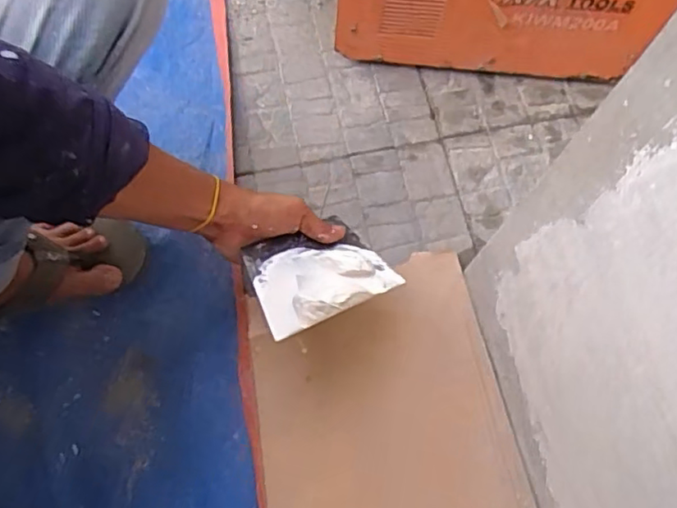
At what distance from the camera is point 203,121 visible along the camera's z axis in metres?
0.74

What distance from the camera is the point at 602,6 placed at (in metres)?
0.67

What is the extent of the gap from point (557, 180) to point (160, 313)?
1.399 feet

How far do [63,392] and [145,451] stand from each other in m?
0.11

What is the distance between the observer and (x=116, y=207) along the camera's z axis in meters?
0.45

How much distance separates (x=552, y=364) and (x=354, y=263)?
0.20 m

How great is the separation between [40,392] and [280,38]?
51.7 centimetres

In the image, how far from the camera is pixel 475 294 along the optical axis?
667mm

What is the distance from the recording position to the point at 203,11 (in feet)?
2.61

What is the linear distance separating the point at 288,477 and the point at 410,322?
0.21m

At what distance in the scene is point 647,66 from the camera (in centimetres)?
33.7

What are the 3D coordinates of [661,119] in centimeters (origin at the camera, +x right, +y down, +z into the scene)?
(17.5, -7.3, 33.4)

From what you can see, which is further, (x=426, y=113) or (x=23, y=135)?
(x=426, y=113)

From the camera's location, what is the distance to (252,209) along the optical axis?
1.756ft

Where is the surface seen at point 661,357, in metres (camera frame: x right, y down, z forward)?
(0.200, 0.064, 0.378)

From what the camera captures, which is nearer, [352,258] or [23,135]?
[23,135]

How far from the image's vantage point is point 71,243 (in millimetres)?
655

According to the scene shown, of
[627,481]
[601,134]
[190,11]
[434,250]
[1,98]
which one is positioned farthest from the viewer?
[190,11]

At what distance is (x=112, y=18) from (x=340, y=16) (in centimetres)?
35.3

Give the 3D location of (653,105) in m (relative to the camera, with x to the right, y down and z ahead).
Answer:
(0.172, -0.081, 0.338)

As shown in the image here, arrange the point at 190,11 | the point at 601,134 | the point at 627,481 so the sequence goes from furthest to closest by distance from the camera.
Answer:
the point at 190,11 > the point at 627,481 > the point at 601,134

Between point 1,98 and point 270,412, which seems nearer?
point 1,98

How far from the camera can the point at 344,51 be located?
29.89 inches
